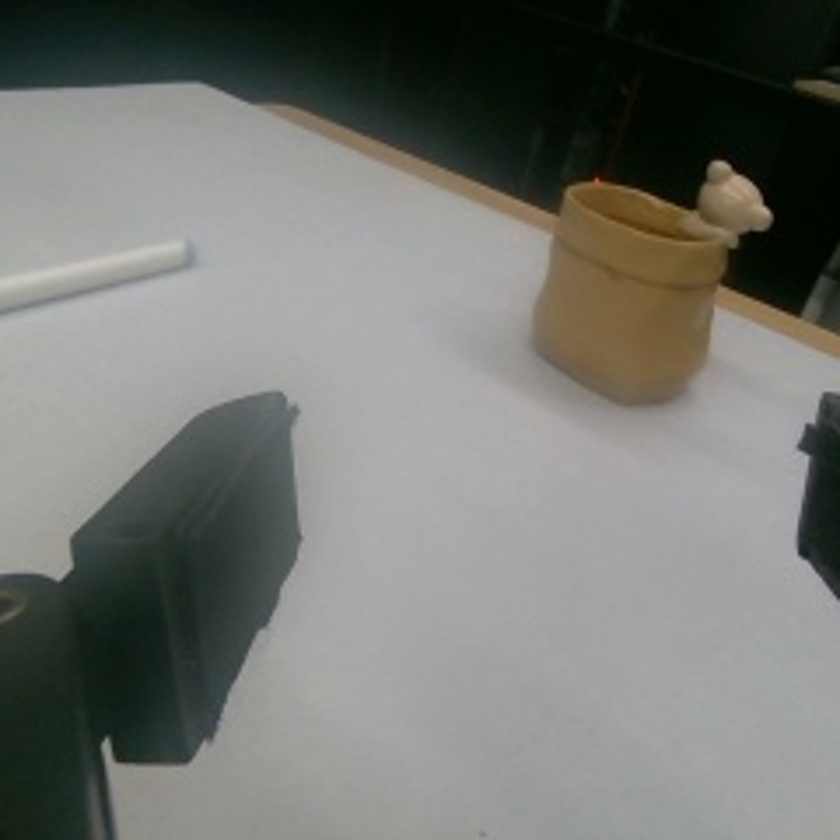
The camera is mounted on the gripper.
### Let's figure out how wide the small tan cup is. Answer in a sentence.
The breadth of the small tan cup is about 77 mm.

### Depth estimate for the small tan cup, please. Answer in a sentence.
The distance between the lens and the small tan cup is 325 mm.

